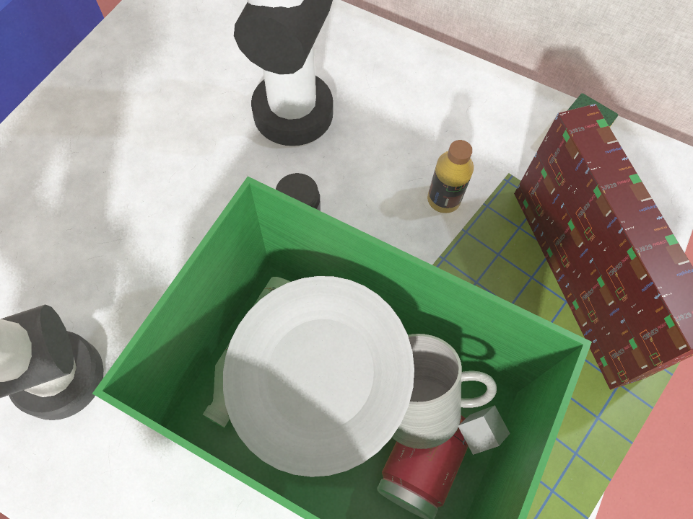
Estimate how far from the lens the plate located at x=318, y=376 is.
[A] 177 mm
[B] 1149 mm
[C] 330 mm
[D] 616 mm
[D]
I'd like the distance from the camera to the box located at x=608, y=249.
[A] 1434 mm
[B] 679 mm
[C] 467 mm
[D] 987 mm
[B]
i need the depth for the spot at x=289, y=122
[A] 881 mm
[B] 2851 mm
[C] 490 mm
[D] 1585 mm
[A]
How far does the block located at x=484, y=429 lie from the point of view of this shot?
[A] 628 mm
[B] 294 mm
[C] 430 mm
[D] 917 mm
[A]
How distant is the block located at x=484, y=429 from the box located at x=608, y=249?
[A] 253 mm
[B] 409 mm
[A]
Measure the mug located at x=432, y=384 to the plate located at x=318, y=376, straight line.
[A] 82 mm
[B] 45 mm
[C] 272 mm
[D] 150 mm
[D]
